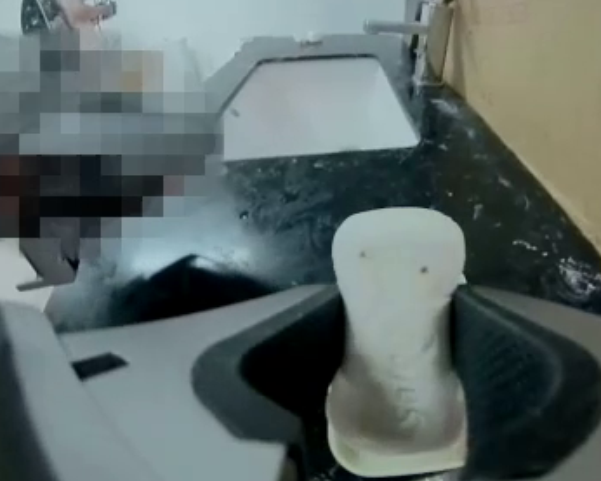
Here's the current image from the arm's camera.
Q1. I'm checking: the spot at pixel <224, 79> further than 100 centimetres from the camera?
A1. no

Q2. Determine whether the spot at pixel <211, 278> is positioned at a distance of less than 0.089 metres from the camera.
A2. no

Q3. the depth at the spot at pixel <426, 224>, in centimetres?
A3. 9.8

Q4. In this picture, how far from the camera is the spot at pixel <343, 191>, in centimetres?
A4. 24.9

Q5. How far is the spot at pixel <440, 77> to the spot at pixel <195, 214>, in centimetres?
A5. 44.4

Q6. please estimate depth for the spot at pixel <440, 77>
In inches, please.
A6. 14.1

